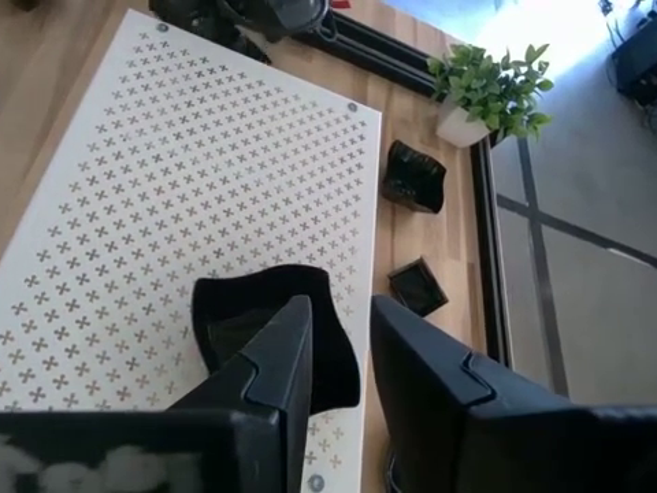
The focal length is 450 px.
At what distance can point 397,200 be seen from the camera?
1.902 feet

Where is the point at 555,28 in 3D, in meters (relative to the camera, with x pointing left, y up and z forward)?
(-1.612, 1.558, 3.212)

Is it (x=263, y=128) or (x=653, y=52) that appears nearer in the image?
(x=263, y=128)

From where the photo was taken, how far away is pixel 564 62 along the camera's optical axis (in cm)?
302.7

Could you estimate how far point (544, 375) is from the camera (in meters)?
1.77

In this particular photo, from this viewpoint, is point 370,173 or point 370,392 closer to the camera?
point 370,173

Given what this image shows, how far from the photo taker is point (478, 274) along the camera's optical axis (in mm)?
602

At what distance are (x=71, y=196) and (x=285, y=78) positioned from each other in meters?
0.20

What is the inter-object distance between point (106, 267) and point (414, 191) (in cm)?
41.2

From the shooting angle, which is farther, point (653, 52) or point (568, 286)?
point (653, 52)

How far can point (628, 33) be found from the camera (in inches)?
138.78

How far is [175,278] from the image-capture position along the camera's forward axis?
0.27 m

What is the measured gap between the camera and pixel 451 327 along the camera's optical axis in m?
0.55

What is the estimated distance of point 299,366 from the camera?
0.241 ft

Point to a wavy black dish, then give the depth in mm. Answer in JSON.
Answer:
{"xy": [245, 318], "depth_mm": 255}

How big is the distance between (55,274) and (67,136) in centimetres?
9.5

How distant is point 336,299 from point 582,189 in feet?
8.37

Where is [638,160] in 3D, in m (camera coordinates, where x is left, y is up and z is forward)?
(-1.942, 0.537, 2.854)
